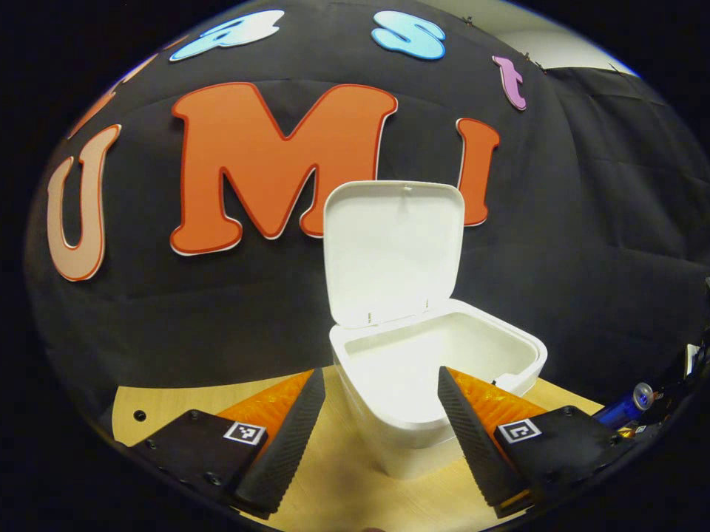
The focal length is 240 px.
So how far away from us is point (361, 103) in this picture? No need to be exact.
Around 12 in.
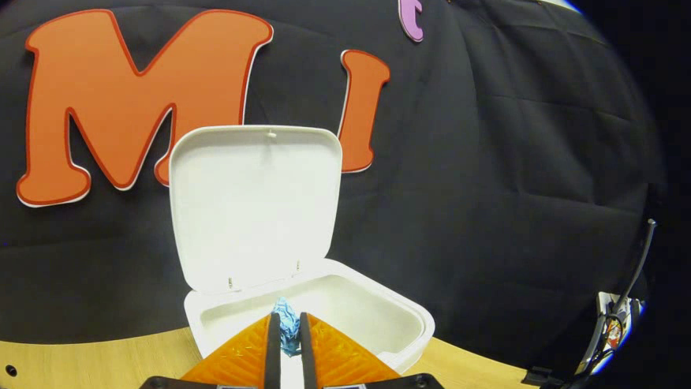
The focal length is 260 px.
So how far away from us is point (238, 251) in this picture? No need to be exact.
Around 10 in.
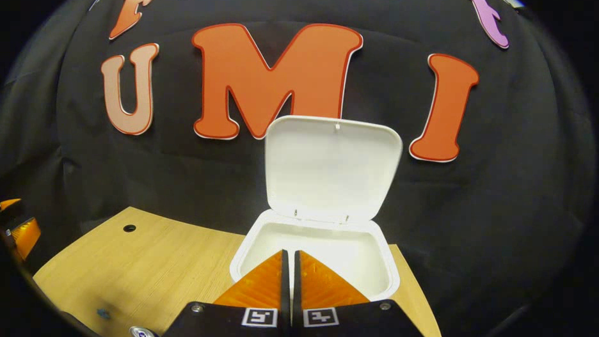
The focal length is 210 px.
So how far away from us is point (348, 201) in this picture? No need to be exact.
Around 13 in.
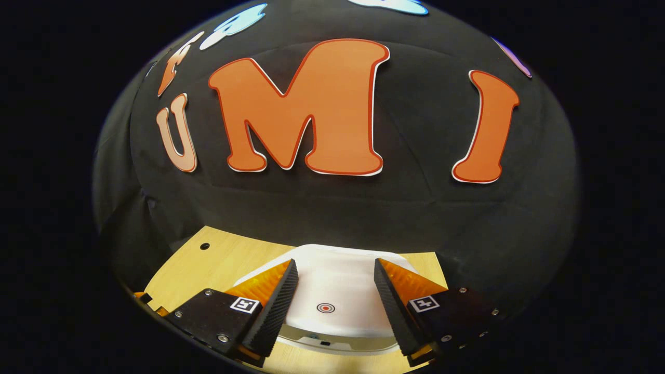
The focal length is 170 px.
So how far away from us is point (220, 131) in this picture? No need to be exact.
Around 11 in.
